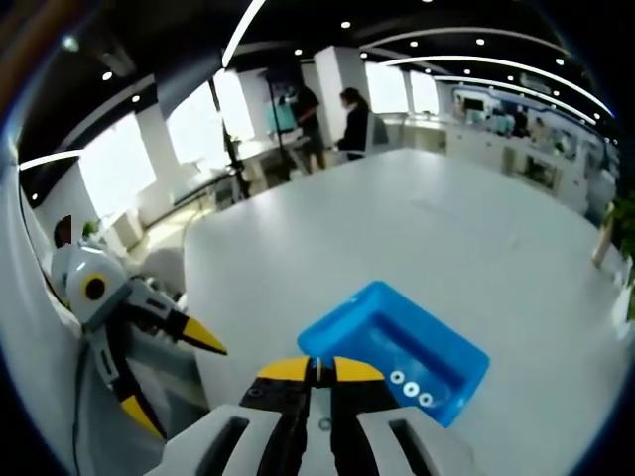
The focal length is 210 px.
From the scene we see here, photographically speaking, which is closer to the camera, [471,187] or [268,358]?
[268,358]

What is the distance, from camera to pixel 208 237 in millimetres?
554

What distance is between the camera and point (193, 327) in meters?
0.167

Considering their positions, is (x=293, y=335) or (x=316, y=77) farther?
(x=316, y=77)

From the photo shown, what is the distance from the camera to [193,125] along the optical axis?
2.819m

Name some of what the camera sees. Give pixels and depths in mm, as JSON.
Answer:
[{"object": "container", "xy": [437, 342], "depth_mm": 194}]

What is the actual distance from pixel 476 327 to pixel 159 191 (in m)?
4.573

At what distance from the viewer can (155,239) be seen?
2.661 m

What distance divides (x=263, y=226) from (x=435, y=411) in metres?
0.523

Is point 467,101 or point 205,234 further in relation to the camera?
point 467,101

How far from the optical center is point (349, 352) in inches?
9.17

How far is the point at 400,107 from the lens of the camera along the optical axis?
3850mm

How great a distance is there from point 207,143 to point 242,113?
863 millimetres

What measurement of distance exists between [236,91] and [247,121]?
0.689m

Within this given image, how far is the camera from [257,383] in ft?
0.226

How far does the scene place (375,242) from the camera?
15.68 inches

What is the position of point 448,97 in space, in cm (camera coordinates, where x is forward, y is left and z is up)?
(347.3, -328.1, 398.9)

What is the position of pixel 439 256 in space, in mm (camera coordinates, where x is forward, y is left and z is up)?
(335, -213, -4)
